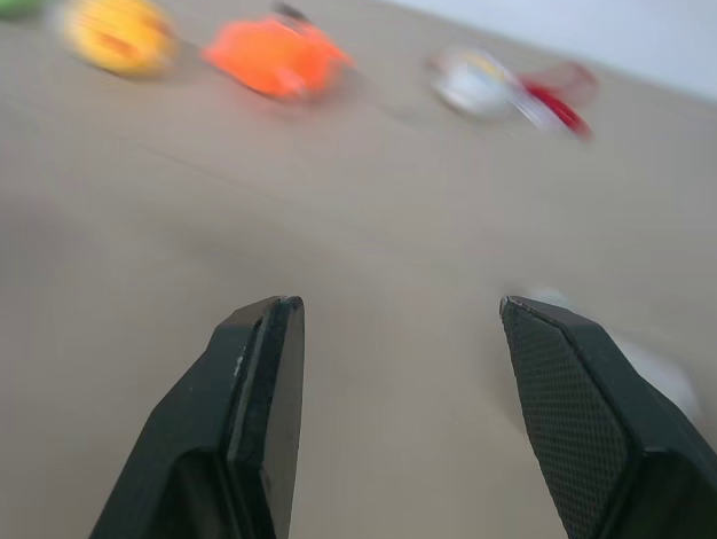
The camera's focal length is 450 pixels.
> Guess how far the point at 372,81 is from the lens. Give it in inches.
14.9 inches
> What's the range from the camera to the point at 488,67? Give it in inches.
14.0 inches
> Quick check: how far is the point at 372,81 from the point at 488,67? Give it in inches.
3.7 inches
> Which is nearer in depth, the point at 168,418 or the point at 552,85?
the point at 168,418
